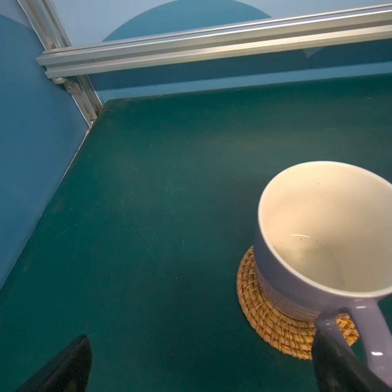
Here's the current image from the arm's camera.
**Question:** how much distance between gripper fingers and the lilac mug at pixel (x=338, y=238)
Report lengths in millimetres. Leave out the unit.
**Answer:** 140

